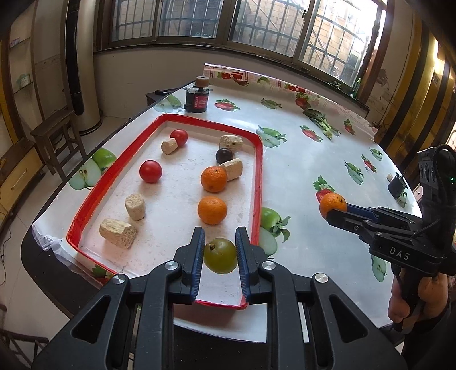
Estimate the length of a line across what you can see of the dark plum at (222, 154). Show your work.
Actual span ≈ 2.8 cm
Endpoints: (215, 158), (232, 151)
Apparent span = √((232 − 215)² + (158 − 151)²) = 18 px
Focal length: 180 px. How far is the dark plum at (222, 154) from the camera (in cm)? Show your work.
Depth = focal length × actual span ÷ apparent span = 180 × 2.8 ÷ 18 = 28.0 cm
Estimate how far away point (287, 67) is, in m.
1.06
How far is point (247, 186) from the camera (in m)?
0.27
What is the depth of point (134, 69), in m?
1.28
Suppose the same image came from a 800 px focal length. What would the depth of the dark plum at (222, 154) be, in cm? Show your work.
Depth = focal length × actual span ÷ apparent span = 800 × 2.8 ÷ 18 = 124.4 cm
